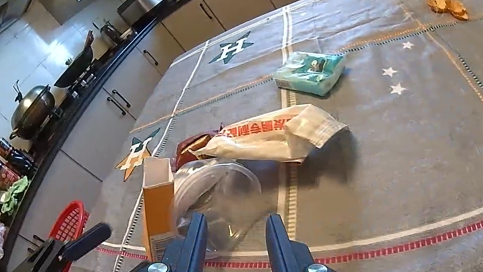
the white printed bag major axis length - 101 millimetres
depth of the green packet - 263 millimetres
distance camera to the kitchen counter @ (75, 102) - 1062 millimetres
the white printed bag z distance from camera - 195 millimetres
